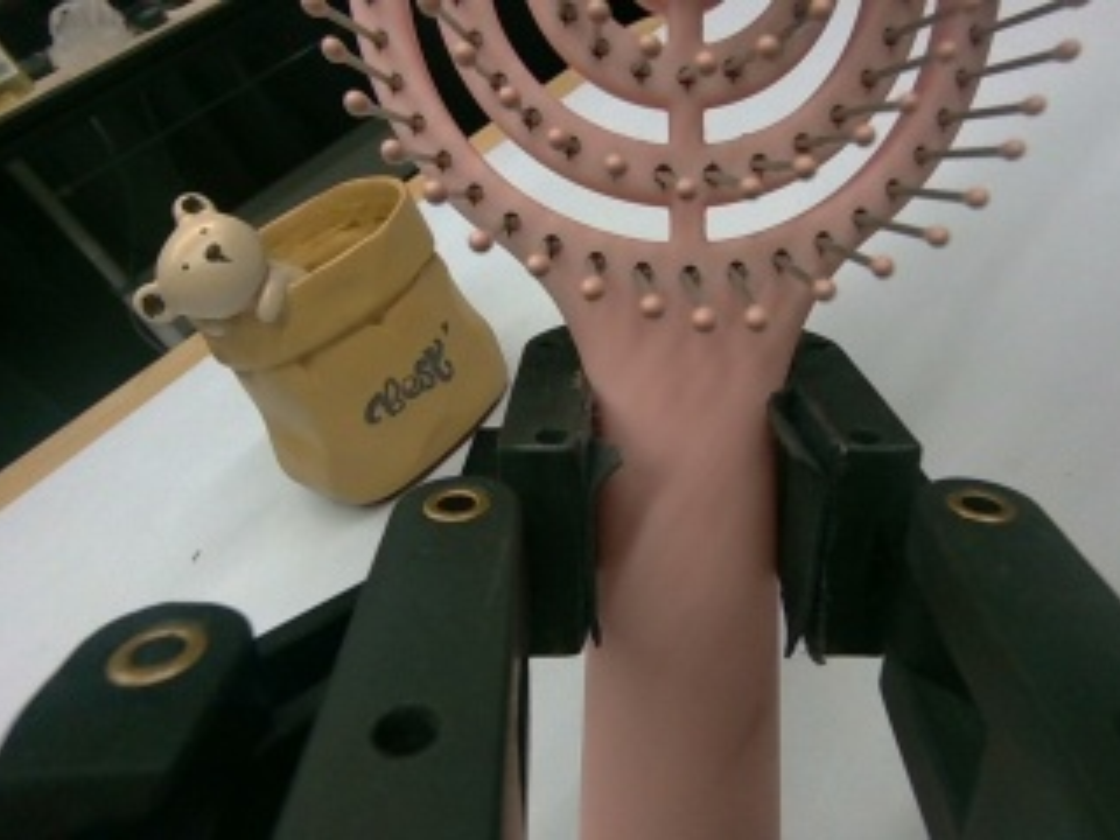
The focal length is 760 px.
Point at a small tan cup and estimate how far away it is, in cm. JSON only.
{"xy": [372, 376], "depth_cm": 22.7}
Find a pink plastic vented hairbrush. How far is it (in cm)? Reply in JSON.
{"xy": [684, 306], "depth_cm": 9.6}
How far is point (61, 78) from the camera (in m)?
1.03
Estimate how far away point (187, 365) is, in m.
0.43
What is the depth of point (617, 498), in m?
0.10
